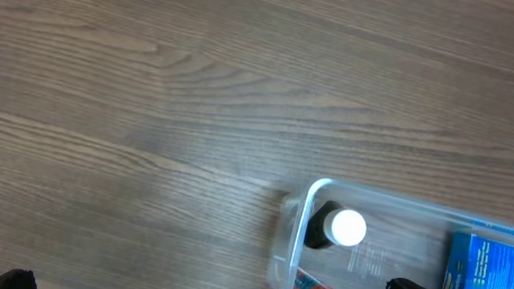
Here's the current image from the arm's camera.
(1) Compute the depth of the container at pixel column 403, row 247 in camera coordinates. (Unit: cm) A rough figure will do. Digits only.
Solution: 42
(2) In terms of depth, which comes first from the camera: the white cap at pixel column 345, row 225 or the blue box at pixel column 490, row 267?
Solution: white cap
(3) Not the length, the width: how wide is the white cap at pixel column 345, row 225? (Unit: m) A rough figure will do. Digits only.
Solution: 0.03
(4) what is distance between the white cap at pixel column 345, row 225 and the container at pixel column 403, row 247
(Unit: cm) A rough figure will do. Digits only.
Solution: 17
